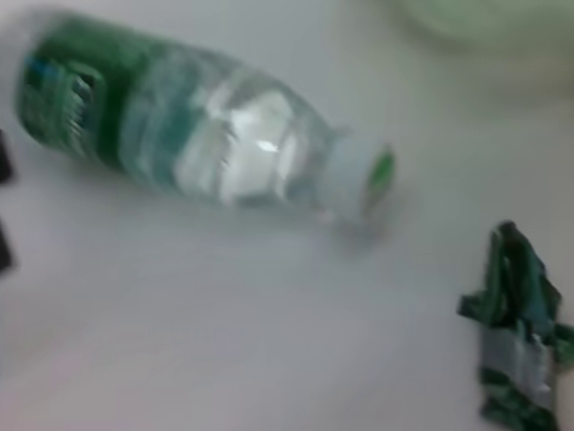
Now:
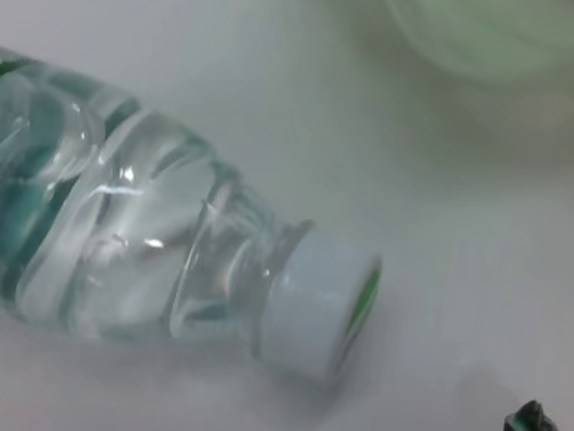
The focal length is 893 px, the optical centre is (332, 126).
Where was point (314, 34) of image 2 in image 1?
[369, 28]
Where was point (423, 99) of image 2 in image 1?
[443, 66]
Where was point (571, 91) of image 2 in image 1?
[545, 54]
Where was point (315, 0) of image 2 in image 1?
[371, 5]
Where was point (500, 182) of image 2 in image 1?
[492, 117]
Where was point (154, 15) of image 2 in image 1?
[260, 21]
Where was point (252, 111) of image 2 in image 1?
[325, 80]
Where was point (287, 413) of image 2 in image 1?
[344, 256]
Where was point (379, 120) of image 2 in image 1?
[411, 81]
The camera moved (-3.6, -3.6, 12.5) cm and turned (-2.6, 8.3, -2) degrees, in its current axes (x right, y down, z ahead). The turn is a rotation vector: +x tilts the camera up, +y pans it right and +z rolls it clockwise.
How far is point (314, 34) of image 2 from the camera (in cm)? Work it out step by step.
Match in image 1: (369, 28)
Lens distortion: small
Corrected for the turn = (369, 28) rotated by (2.6, -8.3, 2) degrees = (243, -15)
Shift in x = 243 - 314 = -71 px
Pixels from centre = 243 - 332 = -89 px
Depth = (focal length × move right - pixels from centre × move ahead) / shift = (893 × (-3.6) - (-89) × 12.5) / (-71) = (-3214.8 - (-1112.5)) / (-71) = -2102.3 / (-71) = 29.6 cm
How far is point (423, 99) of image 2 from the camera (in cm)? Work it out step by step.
Match in image 1: (443, 66)
Lens distortion: small
Corrected for the turn = (443, 66) rotated by (2.6, -8.3, 2) degrees = (316, 27)
Shift in x = 316 - 423 = -107 px
Pixels from centre = 316 - 332 = -16 px
Depth = (focal length × move right - pixels from centre × move ahead) / shift = (893 × (-3.6) - (-16) × 12.5) / (-107) = (-3214.8 - (-200)) / (-107) = -3014.8 / (-107) = 28.2 cm
